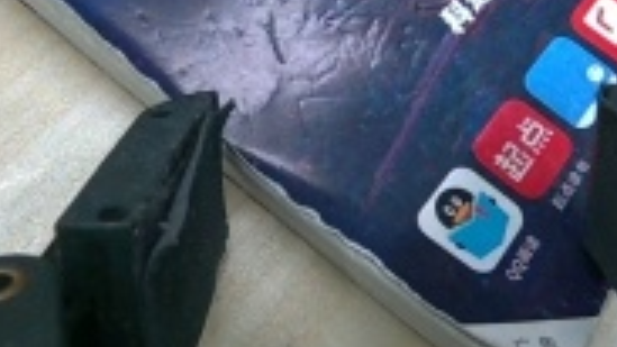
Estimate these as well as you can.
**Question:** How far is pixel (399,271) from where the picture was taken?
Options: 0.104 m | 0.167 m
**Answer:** 0.104 m

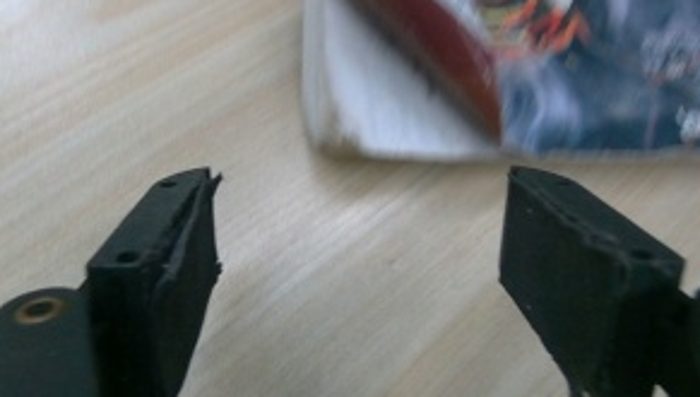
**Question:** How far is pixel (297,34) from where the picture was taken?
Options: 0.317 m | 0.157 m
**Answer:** 0.157 m

